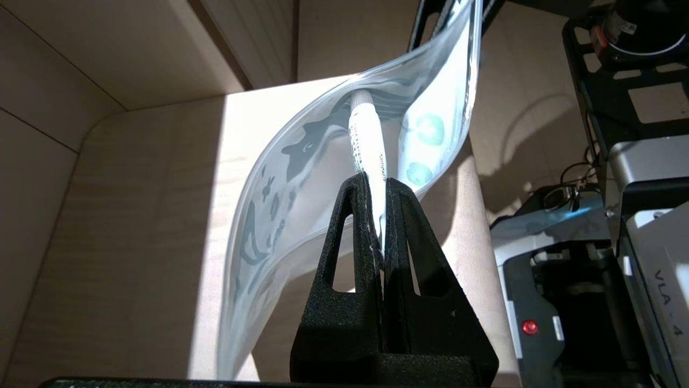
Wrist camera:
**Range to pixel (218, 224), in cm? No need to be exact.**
Approx. 27 cm.

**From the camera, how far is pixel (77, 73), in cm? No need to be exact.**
Approx. 30 cm.

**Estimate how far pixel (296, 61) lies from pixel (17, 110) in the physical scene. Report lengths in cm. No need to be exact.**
Approx. 116 cm.

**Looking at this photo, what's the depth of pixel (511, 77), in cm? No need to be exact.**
Approx. 112 cm.

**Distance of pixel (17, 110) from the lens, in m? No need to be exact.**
Approx. 0.28 m.

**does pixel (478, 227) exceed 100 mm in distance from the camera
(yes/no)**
Yes.

